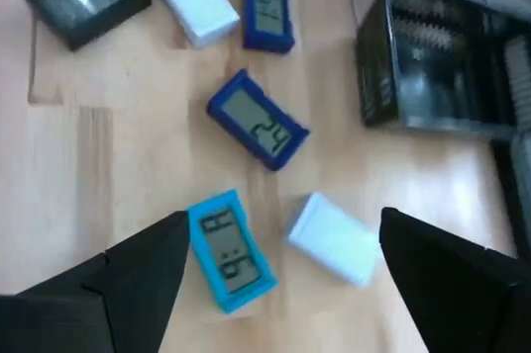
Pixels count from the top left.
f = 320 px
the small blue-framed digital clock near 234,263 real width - 3.3 centimetres
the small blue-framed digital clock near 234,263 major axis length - 6.1 centimetres
